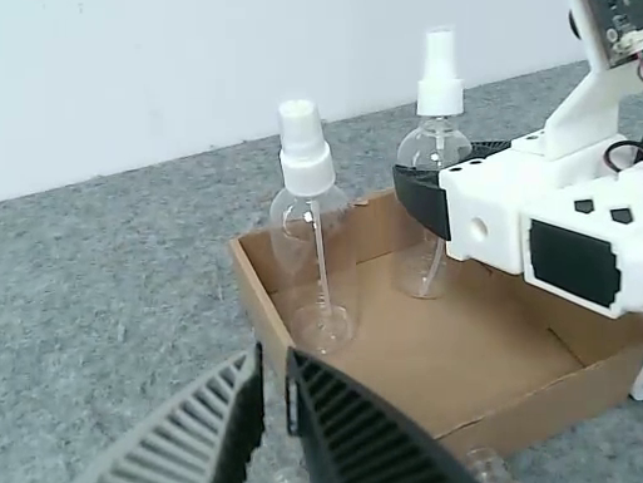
(1) Can you tell me whether point (473, 444) or point (379, 237) is closer to the camera?
Solution: Point (473, 444)
(2) At what distance from the camera does point (178, 429) appear, in m?
Solution: 0.10 meters
(3) Say the depth of point (325, 193). I need it in m.
Solution: 0.29 meters
(4) Point (379, 237) from point (209, 466), distance, in m?
Solution: 0.34 meters
(5) For the log: distance between point (216, 260) and point (473, 444), in m?
Solution: 0.26 meters
